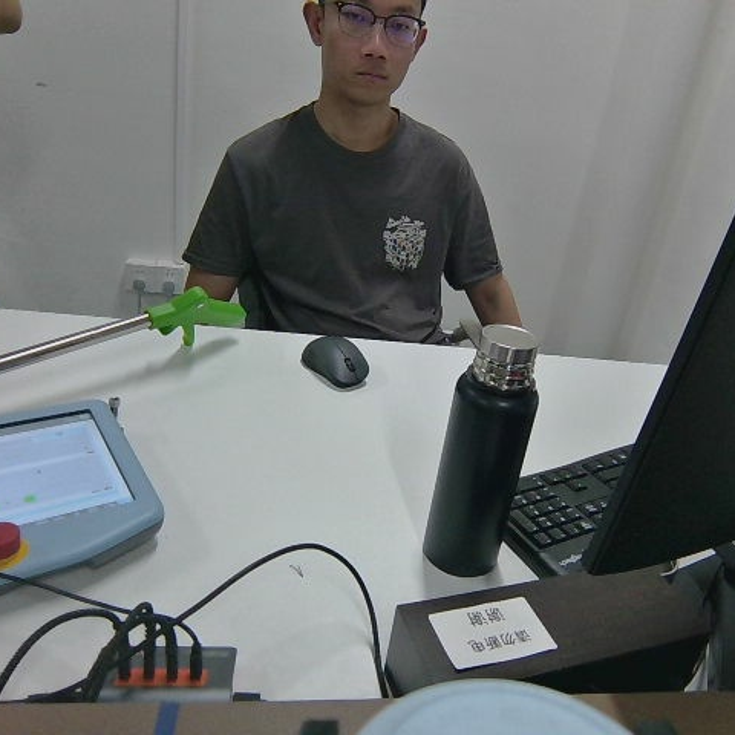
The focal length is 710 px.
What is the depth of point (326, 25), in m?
1.08
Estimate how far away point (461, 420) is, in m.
0.58
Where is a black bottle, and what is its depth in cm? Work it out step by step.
Position in the image: (495, 398)
Endpoints: (444, 440), (523, 460)
Apparent size = √((523 − 444)² + (460 − 440)²) = 81 px
Physical size ≈ 6.8 cm
Depth = focal length × physical size ÷ apparent size = 710 × 6.8 ÷ 81 = 59.6 cm
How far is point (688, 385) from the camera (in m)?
0.39
